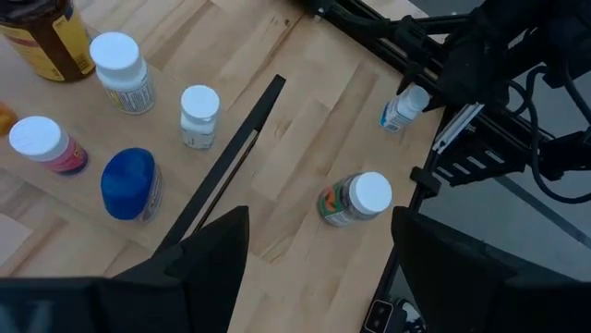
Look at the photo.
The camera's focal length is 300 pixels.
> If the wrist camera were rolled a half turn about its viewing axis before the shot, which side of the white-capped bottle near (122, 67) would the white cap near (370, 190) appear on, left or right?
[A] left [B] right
A
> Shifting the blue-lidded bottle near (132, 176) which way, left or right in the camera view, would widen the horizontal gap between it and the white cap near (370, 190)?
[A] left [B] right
A
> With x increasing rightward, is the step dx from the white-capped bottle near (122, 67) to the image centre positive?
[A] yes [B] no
A
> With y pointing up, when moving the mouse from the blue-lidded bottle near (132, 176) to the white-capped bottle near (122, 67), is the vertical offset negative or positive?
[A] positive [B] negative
A
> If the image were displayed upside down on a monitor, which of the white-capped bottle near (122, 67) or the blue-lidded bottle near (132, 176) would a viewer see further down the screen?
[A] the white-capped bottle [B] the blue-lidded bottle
A
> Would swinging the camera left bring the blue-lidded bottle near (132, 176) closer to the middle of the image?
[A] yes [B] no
A
